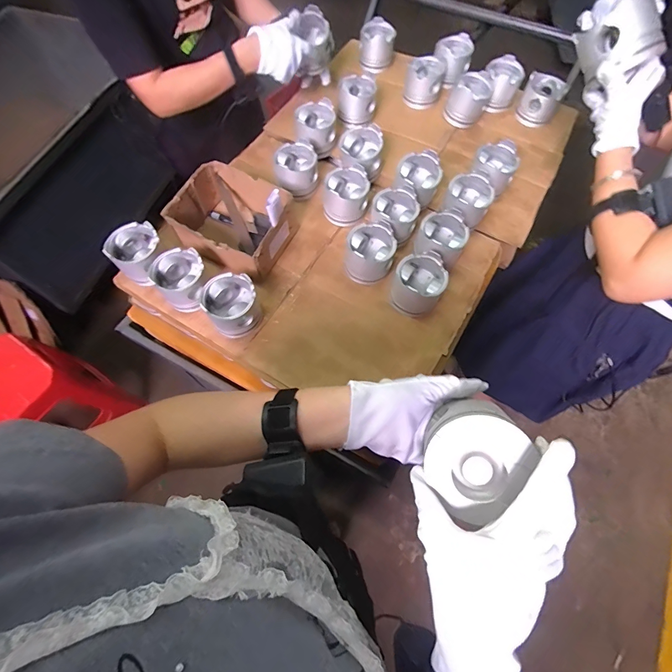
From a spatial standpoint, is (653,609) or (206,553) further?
(653,609)

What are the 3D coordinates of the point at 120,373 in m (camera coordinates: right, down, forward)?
(-0.928, 0.161, 1.540)

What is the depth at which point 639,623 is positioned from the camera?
1.189 meters

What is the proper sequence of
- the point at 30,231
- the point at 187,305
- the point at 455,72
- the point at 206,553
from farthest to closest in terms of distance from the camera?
the point at 30,231 → the point at 455,72 → the point at 187,305 → the point at 206,553

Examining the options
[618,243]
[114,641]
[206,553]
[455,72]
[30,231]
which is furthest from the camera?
[30,231]

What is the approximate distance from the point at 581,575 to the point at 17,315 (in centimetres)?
227.2

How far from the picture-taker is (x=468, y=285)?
0.719 m

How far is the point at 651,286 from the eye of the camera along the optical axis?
19.54 inches

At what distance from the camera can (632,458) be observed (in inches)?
54.74

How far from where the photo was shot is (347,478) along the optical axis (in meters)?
1.280

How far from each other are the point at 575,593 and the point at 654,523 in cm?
39.5

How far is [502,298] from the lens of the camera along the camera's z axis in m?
0.936

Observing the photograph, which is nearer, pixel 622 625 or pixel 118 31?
pixel 118 31

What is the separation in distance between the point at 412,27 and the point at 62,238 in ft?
4.421

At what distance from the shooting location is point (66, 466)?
246mm

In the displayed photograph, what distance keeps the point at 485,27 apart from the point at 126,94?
113.3 centimetres

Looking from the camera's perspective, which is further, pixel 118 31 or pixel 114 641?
pixel 118 31

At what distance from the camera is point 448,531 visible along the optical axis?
282 millimetres

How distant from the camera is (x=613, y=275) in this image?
1.719ft

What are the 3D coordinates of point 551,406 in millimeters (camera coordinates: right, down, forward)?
(550, 180, 913)

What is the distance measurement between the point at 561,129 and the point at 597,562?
1431 millimetres

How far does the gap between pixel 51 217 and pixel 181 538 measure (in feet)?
4.377

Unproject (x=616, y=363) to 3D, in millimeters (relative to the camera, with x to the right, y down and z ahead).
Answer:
(571, 57, 729)
